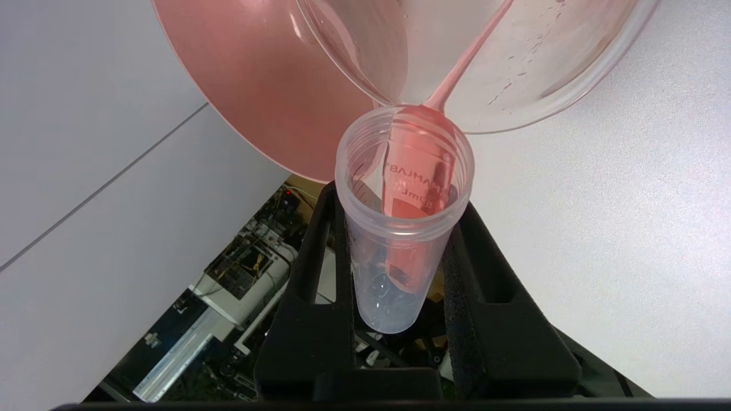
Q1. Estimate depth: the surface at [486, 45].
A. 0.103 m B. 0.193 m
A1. B.

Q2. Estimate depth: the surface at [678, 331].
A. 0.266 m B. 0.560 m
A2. A.

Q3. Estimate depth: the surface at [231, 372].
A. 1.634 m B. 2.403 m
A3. B.

